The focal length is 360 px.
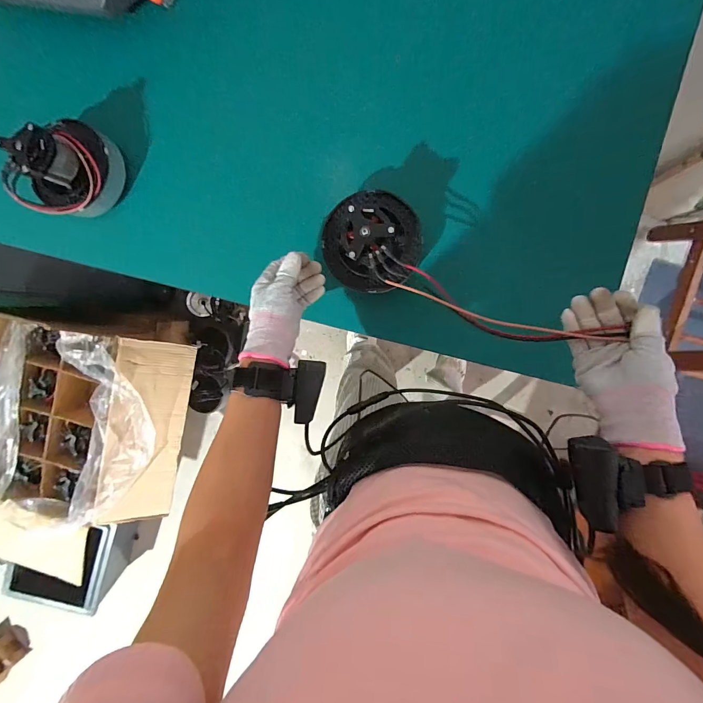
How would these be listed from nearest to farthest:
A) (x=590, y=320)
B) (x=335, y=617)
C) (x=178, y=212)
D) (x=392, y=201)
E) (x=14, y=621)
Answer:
(x=335, y=617) < (x=590, y=320) < (x=392, y=201) < (x=178, y=212) < (x=14, y=621)

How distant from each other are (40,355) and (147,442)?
38.3cm

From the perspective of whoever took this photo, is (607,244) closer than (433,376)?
Yes

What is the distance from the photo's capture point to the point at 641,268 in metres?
1.148

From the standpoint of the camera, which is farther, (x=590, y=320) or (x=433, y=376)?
(x=433, y=376)

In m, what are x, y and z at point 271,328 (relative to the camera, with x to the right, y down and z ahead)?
(-0.085, -0.027, 0.391)

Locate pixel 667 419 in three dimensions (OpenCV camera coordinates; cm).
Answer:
(26.9, 5.6, 30.4)

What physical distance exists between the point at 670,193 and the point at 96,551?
1.988m

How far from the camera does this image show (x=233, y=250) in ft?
2.666

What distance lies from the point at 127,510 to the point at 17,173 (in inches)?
38.34

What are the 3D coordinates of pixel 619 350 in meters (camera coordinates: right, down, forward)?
(0.266, -0.003, 0.351)

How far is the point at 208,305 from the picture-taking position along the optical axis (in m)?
1.245

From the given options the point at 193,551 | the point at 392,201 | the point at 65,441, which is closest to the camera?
the point at 193,551

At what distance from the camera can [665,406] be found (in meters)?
0.306

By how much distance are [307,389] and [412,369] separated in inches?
35.19

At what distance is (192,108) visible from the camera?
25.26 inches

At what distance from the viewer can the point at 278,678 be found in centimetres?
16.4

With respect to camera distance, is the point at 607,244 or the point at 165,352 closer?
the point at 607,244

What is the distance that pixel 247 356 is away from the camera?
381 mm

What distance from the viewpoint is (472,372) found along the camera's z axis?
120.6 cm

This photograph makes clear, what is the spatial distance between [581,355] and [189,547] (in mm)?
400

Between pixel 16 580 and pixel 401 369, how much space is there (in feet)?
4.577

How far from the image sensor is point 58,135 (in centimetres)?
45.9
